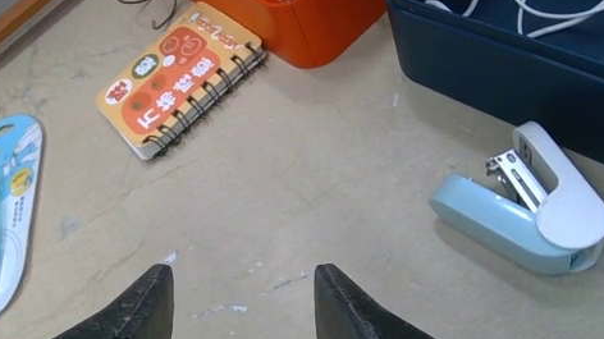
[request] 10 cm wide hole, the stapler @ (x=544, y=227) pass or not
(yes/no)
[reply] Yes
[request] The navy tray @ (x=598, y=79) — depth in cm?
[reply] 21 cm
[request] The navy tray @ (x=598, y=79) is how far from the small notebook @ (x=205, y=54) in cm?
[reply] 23 cm
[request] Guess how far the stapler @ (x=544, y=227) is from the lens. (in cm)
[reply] 22 cm
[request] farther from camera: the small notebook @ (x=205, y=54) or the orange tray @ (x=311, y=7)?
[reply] The small notebook
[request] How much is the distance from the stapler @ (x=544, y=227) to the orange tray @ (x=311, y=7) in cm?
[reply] 16 cm
